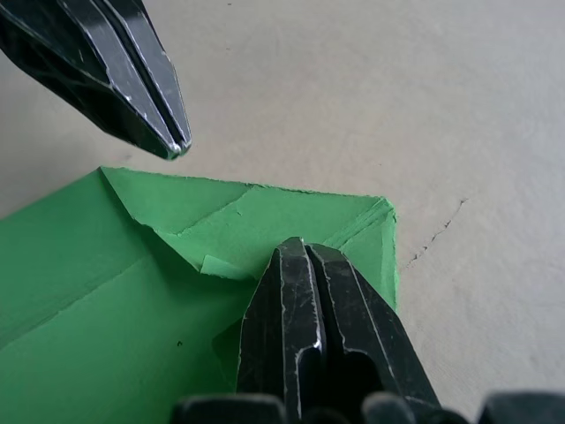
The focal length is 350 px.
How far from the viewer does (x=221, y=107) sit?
0.474 ft

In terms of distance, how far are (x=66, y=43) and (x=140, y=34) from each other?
0.017 metres

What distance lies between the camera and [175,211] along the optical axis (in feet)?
0.372

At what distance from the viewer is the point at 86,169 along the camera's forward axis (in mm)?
133

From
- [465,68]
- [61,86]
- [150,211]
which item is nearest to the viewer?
[61,86]

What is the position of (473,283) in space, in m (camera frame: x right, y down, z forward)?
(0.056, 0.022, 0.101)

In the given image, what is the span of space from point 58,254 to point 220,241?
0.051 m

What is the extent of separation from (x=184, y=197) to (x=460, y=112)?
0.360 feet

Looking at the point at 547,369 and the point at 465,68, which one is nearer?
the point at 547,369

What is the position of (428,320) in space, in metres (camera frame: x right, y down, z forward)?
(0.041, 0.031, 0.097)

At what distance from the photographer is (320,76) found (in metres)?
0.150

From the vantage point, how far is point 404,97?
5.53 inches

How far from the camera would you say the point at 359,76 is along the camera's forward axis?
0.487ft

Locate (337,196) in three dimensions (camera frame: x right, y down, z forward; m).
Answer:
(0.018, -0.004, 0.117)

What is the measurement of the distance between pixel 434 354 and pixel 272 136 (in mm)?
92

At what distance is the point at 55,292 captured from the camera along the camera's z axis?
0.333 ft

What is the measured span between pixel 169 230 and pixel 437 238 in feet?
0.279

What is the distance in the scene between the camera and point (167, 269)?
0.338ft

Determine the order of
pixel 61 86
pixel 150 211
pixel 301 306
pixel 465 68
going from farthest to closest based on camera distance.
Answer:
pixel 465 68
pixel 150 211
pixel 61 86
pixel 301 306

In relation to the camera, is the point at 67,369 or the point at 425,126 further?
the point at 425,126

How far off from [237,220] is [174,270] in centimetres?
2.5

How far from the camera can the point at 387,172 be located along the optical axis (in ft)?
0.403
